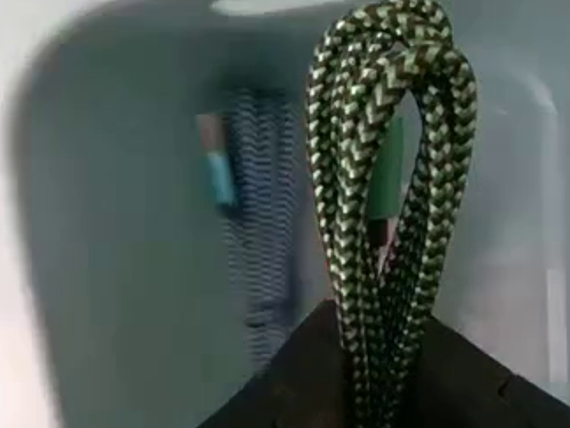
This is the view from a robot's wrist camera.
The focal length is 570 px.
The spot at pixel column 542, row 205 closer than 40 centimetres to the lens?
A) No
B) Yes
B) Yes
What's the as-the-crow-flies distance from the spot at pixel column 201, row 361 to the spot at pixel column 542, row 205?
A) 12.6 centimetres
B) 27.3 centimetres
A) 12.6 centimetres
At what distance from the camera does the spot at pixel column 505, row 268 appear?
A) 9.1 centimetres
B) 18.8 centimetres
B) 18.8 centimetres
